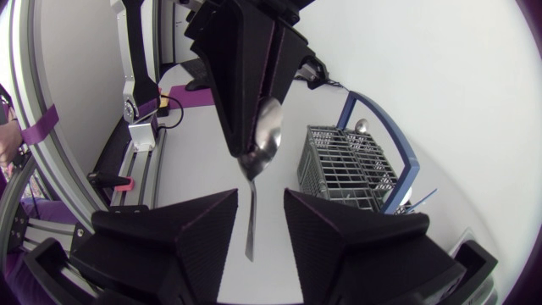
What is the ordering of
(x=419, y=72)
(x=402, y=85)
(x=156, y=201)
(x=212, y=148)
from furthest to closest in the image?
(x=402, y=85), (x=419, y=72), (x=212, y=148), (x=156, y=201)

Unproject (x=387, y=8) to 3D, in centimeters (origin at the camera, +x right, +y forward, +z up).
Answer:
(57.3, 58.6, 61.9)

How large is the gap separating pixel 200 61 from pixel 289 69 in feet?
4.05

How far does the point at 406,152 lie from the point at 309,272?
0.577 feet

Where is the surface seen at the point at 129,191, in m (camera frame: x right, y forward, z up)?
(-0.245, 0.285, -0.090)

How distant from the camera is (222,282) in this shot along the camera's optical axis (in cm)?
22.4

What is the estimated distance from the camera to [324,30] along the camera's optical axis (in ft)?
3.52

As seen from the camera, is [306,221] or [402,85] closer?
[306,221]

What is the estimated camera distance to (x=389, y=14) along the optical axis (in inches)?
23.27

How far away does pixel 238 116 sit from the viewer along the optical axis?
8.5 centimetres

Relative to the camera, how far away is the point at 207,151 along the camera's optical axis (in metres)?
0.47

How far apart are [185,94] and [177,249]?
0.79 m

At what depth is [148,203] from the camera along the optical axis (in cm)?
27.6

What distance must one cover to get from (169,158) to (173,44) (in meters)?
4.40

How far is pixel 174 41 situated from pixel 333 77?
403.8 cm

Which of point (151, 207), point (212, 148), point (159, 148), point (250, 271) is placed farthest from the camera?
point (212, 148)

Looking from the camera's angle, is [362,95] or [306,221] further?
[362,95]

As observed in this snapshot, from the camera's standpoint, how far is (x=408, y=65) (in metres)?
0.59

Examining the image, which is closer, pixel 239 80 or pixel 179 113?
pixel 239 80

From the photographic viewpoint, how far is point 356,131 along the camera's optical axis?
1.205 feet

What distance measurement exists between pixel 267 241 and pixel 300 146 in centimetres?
28.5

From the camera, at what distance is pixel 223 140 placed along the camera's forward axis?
510 millimetres

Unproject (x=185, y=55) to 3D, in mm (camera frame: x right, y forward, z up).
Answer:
(-1800, 3852, 2009)
